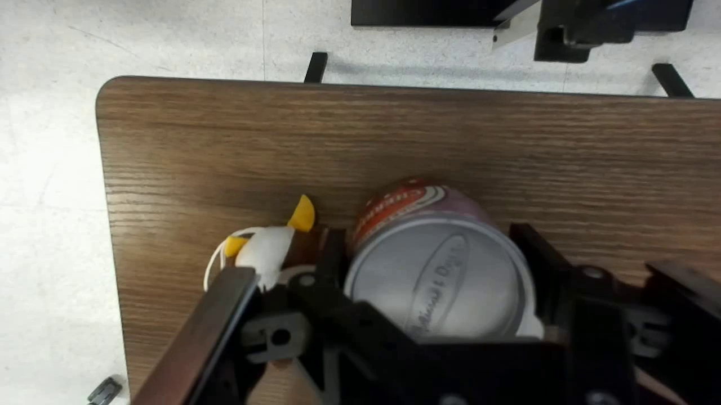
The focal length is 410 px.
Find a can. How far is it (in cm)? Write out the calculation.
Position in the image: (439, 271)
Edges: (352, 261), (523, 257)
Size in pixels = sqrt((523 - 352)^2 + (261 - 257)^2) = 171 px
Actual size: about 5.6 cm
Distance = focal length * actual size / size in pixels = 410 * 5.6 / 171 = 13.4 cm
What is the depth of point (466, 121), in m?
0.19
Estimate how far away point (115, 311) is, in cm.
109.4
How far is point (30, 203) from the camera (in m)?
1.03
